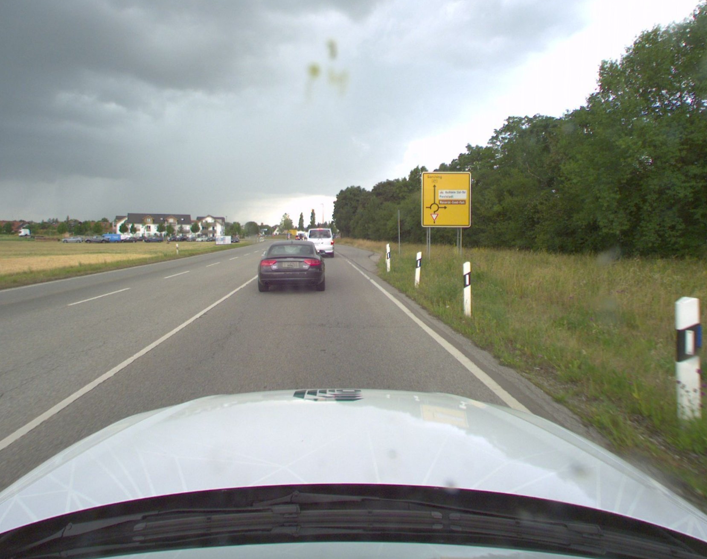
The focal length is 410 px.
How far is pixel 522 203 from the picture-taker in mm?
25720

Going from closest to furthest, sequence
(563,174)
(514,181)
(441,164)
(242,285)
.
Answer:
1. (242,285)
2. (563,174)
3. (514,181)
4. (441,164)

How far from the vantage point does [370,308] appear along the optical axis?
8869mm

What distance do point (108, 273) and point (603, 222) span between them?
2109cm

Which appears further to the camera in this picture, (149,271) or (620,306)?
(149,271)

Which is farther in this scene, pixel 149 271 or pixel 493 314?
pixel 149 271

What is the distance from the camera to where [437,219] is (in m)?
22.5

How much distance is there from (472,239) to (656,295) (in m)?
23.7

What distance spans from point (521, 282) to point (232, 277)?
9.71m

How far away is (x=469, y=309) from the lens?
819cm

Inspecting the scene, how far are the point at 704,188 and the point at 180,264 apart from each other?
24597 millimetres

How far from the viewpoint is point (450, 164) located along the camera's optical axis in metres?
59.2

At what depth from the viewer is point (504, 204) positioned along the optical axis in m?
30.0

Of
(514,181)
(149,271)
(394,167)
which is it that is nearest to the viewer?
(149,271)

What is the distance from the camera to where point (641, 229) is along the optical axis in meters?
17.9

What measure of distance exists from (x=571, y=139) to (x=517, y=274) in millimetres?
9722

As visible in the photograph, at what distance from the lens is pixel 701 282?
10.2m

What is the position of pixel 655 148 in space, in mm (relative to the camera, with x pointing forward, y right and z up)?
(15534, 10905, 4766)

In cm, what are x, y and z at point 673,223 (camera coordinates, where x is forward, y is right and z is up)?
(1914, 1388, 250)

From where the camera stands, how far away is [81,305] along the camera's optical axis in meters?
9.33

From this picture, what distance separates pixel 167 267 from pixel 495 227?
2285 cm

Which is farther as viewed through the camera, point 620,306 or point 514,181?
point 514,181

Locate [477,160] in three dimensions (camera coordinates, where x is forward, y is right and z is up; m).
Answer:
(50.96, 15.06, 14.57)
